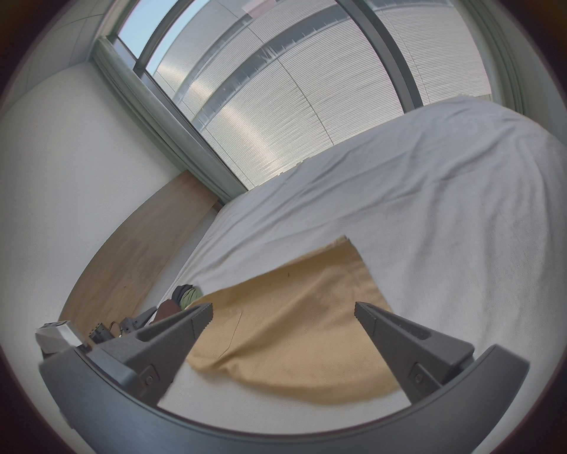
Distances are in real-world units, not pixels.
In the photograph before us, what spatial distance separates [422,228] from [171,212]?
129.3 cm

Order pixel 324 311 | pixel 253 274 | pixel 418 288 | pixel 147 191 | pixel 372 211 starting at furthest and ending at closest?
pixel 147 191
pixel 253 274
pixel 372 211
pixel 324 311
pixel 418 288

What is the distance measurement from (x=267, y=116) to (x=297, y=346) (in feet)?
3.82

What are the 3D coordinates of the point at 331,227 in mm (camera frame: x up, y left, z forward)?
(0, -113, 350)

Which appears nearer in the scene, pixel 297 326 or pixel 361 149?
pixel 297 326

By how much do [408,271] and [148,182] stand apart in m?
1.48

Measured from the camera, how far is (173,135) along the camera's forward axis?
903 mm

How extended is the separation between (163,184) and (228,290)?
3.920 feet

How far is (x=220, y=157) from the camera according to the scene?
115.4 cm

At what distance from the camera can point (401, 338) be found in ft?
0.15

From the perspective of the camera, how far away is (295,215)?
0.49 m

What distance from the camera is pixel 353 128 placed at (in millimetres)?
835

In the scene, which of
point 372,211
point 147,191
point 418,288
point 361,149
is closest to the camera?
point 418,288

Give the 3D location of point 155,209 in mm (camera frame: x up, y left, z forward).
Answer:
(120, 882, 870)

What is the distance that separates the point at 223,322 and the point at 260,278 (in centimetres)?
14.1

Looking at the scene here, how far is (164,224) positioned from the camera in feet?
2.93

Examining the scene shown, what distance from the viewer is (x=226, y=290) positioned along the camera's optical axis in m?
0.33

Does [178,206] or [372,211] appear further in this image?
[178,206]

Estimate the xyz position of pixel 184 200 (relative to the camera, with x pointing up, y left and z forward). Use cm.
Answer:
(20.7, 76.8, 106.7)

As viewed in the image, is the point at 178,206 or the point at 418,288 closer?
the point at 418,288

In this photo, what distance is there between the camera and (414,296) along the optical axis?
0.15m

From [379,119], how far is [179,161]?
1520 mm

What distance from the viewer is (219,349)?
0.24m
